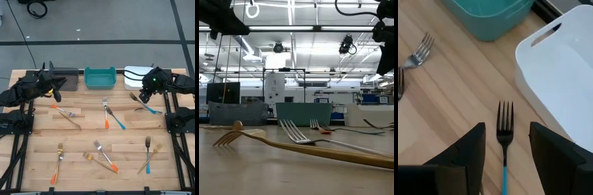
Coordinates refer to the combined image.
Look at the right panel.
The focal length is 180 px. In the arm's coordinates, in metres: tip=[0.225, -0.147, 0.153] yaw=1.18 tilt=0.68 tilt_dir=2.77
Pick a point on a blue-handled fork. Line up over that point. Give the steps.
Blue-handled fork: pixel (504, 130)
Spot straight below the gripper: (501, 145)
Offset right in the picture ~ 0.005 m
Offset up in the picture ~ 0.022 m
Picture right, in the arm's axes = (cos(yaw), sin(yaw)) = (cos(1.18), sin(1.18)) = (0.381, 0.925)
Picture up, in the arm's axes = (-sin(yaw), cos(yaw)) = (-0.925, 0.381)
Move = offset right * picture right + offset up * picture up = 0.005 * (0.381, 0.925) + 0.022 * (-0.925, 0.381) = (-0.018, 0.013) m
Target = tip + move = (0.225, -0.147) + (-0.018, 0.013) = (0.207, -0.134) m
Distance to move = sqrt((-0.018)**2 + 0.013**2) = 0.022 m
Lined up before the move (within 0.02 m)? 0.022 >= 0.02, so no
